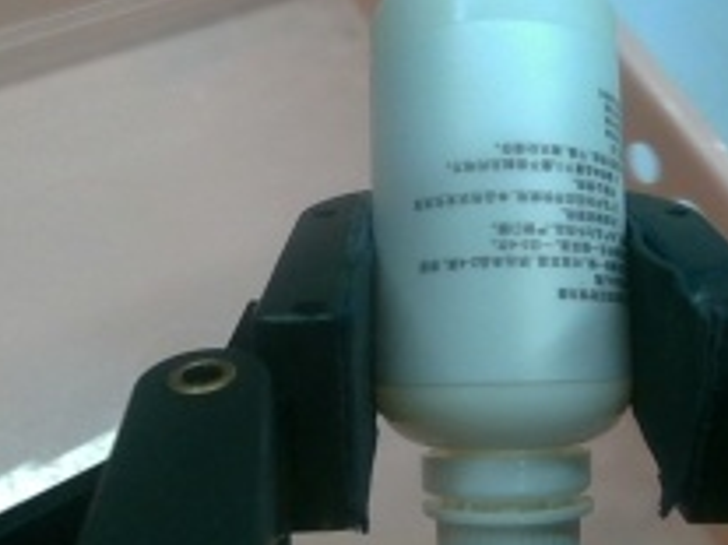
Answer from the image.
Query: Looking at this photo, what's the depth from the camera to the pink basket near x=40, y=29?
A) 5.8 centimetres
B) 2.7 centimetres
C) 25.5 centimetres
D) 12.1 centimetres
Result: C
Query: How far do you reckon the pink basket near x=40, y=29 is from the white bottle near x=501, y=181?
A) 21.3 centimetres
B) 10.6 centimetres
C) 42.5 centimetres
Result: A
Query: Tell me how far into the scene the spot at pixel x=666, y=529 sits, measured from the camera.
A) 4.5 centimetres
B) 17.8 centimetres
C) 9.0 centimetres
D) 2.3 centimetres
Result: B
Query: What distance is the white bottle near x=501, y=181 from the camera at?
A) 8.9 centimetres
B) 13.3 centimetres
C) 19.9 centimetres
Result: A
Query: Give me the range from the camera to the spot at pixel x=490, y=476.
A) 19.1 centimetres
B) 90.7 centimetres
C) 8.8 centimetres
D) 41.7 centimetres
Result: C
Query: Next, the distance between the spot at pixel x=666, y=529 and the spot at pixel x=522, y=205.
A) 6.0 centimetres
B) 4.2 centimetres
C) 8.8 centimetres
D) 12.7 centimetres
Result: D
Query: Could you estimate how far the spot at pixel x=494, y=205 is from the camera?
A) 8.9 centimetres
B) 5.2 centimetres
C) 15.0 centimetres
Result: A
